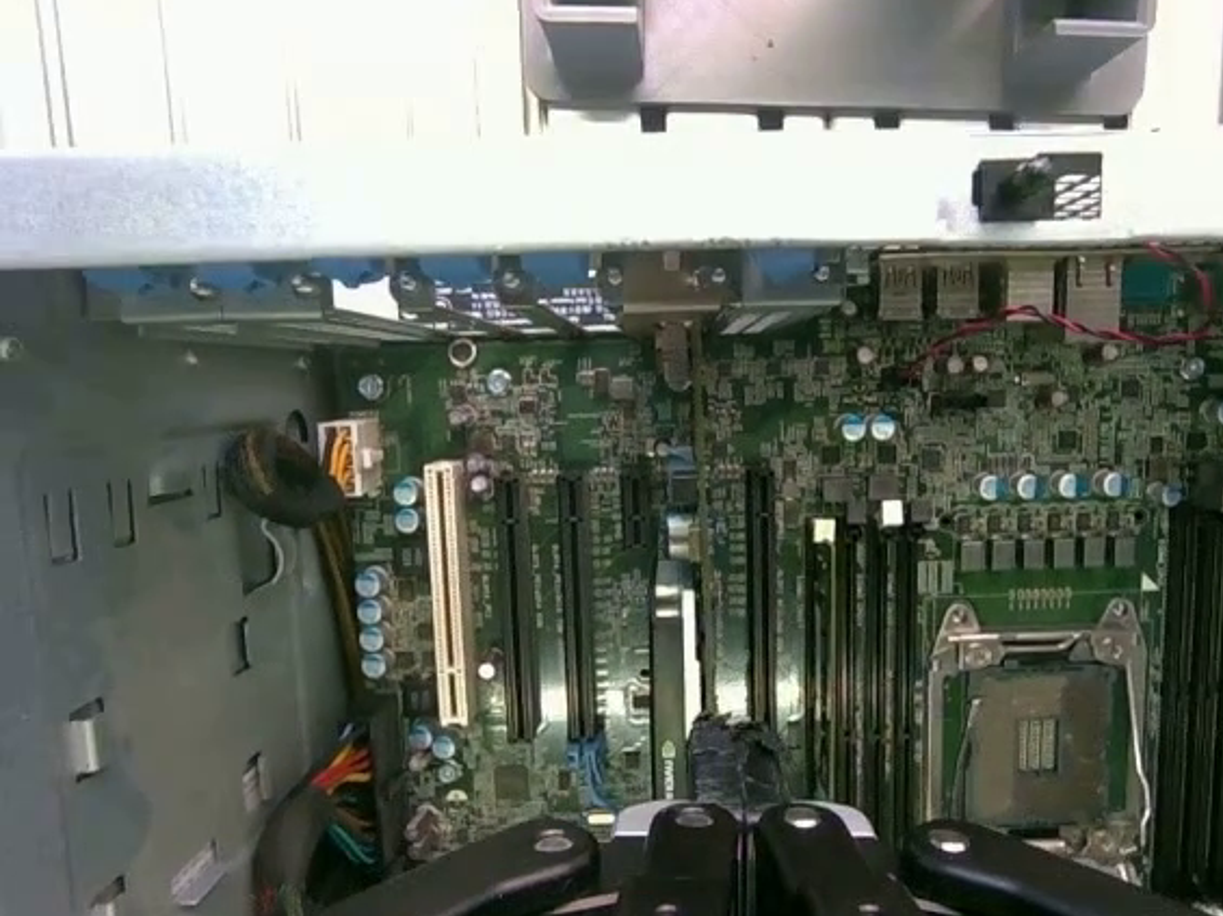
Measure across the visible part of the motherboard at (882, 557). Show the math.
Actual span ≈ 27.5 cm
Opposite edges: (355, 549), (1169, 562)
Apparent span = √((1169 - 355)² + (562 - 549)²) = 814 px
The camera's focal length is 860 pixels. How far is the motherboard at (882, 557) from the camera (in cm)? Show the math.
Distance from the camera = focal length · actual span / apparent span = 860 · 27.5 / 814 = 29.1 cm
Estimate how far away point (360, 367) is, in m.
0.276
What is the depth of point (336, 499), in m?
0.240
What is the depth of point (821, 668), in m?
0.290
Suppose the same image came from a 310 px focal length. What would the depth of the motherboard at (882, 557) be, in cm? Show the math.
Distance from the camera = focal length · actual span / apparent span = 310 · 27.5 / 814 = 10.5 cm
